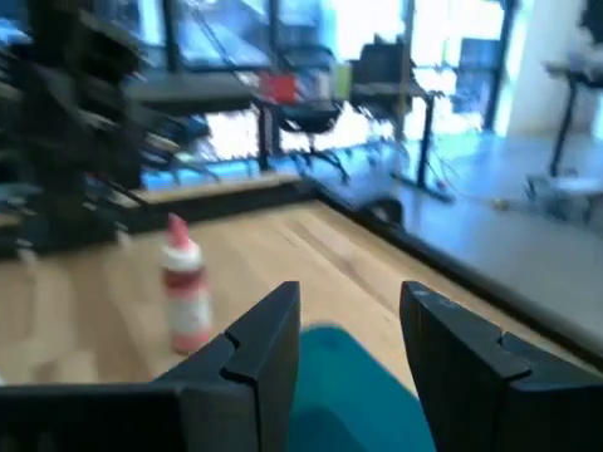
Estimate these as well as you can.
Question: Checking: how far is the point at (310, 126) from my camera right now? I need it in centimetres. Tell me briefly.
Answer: Around 330.1 cm.

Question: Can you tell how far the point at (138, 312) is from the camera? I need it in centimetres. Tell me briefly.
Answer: About 41.0 cm.

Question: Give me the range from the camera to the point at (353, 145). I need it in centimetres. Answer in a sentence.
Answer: I'd say 390.2 cm.

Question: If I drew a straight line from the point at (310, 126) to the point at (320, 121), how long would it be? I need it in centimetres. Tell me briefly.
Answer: ~9.1 cm

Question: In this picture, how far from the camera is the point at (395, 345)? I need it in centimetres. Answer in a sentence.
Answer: That's 36.5 cm.

